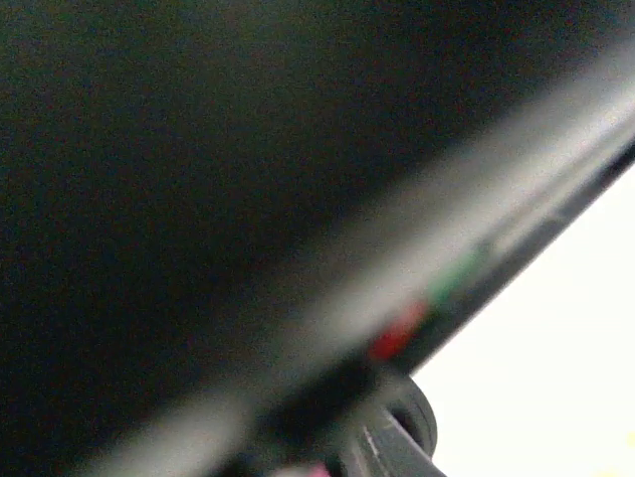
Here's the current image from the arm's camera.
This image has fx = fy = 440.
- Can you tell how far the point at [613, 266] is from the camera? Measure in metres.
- I'd estimate 0.397 m.
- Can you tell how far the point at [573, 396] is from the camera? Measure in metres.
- I'd estimate 0.408 m.
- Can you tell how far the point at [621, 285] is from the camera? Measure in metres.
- I'd estimate 0.400 m.
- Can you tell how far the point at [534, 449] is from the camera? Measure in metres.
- I'd estimate 0.411 m.
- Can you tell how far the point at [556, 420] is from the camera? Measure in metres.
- I'd estimate 0.409 m.
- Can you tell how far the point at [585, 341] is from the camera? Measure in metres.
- I'd estimate 0.404 m.
